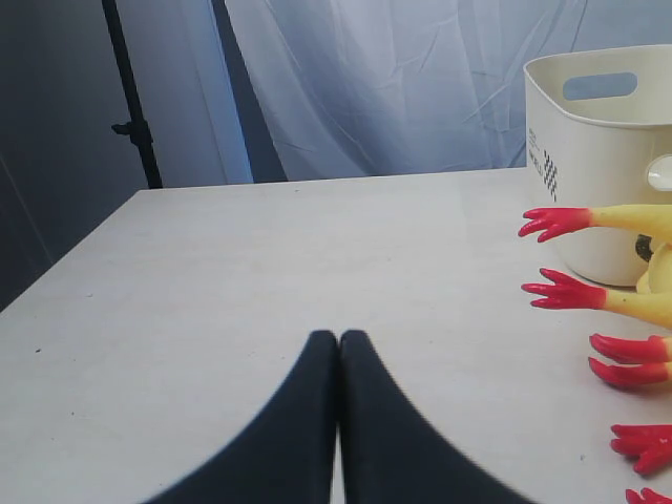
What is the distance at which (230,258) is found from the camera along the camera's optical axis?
0.536 m

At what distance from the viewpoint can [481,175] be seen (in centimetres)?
63.8

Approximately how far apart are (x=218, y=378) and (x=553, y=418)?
23.1 centimetres

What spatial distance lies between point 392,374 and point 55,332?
303 mm

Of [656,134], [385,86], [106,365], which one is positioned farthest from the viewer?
[385,86]

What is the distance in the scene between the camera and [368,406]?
83 mm

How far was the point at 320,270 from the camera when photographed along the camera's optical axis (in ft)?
1.628

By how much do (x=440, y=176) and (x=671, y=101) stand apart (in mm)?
251

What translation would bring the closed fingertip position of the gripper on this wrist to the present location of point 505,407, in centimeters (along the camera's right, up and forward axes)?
(10.8, -8.3, 21.5)

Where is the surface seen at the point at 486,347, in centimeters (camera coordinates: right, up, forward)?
(11.3, -8.7, 38.4)

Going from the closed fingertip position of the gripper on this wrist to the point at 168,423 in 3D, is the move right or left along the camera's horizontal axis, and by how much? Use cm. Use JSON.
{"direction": "left", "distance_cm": 11.5}

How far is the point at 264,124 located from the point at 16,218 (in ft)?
1.764

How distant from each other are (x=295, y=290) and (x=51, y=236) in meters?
0.834

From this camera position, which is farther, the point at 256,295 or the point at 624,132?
the point at 256,295

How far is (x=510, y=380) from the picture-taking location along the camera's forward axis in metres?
0.354

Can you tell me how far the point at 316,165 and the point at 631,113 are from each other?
0.504 metres

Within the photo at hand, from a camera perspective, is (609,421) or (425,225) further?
(425,225)

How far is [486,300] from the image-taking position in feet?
1.406

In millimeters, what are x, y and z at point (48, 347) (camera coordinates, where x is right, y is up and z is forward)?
(-244, -101, 446)

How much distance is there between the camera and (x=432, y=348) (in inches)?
15.33

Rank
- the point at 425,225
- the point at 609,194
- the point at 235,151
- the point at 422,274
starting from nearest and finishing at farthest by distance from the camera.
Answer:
the point at 609,194 → the point at 422,274 → the point at 425,225 → the point at 235,151

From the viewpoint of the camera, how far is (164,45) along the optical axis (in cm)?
84.2

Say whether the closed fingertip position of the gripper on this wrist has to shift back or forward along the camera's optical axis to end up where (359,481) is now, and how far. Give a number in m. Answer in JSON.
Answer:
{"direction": "back", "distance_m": 0.056}

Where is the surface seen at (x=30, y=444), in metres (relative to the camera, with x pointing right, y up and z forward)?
(-0.207, -0.147, 0.355)

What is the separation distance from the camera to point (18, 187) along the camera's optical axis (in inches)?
41.55

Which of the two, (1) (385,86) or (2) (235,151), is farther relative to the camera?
(2) (235,151)

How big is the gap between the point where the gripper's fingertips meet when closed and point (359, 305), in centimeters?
32.6
